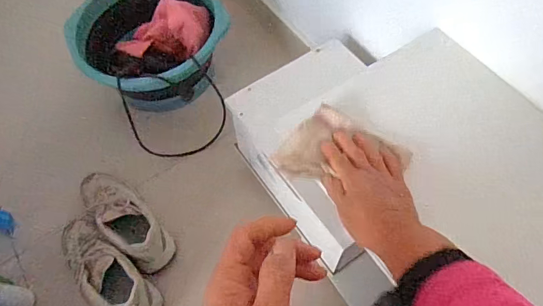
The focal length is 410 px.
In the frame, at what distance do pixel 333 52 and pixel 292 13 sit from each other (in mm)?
265

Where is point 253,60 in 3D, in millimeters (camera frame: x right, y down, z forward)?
(-50, -248, 1099)

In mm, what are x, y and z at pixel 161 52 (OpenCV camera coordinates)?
(-266, -242, 975)

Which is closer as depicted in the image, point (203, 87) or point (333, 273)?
point (333, 273)

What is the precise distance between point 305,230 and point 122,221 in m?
0.36

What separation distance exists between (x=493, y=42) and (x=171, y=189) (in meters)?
0.70

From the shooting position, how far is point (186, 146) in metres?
0.94

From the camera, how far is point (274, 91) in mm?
759

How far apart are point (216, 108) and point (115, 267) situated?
1.322 feet

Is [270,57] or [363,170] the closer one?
[363,170]

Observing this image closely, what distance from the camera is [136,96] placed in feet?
2.73

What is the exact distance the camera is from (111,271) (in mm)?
744

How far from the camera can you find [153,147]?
89.7 cm

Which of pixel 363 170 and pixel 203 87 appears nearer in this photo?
pixel 363 170

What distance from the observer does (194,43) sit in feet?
3.20

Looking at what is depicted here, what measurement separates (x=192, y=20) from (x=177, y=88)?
0.19 meters

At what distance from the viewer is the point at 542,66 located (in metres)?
0.65

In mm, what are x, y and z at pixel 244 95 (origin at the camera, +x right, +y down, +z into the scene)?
(-51, -106, 747)

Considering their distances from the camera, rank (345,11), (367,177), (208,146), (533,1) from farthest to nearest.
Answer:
1. (208,146)
2. (345,11)
3. (533,1)
4. (367,177)

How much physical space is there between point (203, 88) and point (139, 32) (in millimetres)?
238

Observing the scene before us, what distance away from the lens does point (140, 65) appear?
98.7 centimetres

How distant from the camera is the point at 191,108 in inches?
36.32

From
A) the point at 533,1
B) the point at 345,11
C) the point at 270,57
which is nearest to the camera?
the point at 533,1
